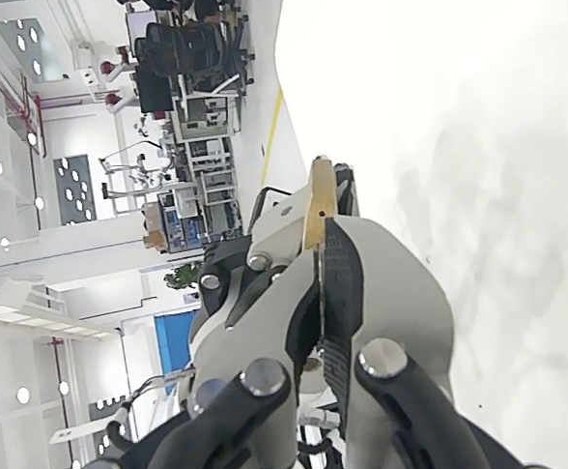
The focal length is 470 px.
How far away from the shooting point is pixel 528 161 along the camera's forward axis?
0.682 ft

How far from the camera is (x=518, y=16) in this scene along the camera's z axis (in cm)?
19.5

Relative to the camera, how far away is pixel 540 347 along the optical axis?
228mm

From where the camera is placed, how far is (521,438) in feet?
0.861

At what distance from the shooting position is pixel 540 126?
19.7cm

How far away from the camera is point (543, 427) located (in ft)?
0.784

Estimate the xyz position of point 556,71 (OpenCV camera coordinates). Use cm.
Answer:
(11.2, -6.6, 18.2)

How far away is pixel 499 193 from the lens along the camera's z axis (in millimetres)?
233

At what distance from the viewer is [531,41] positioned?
0.192 m

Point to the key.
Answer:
(318, 202)

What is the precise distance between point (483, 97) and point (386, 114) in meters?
0.108

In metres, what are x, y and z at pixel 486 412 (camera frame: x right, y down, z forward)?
(0.137, 0.118, 0.293)
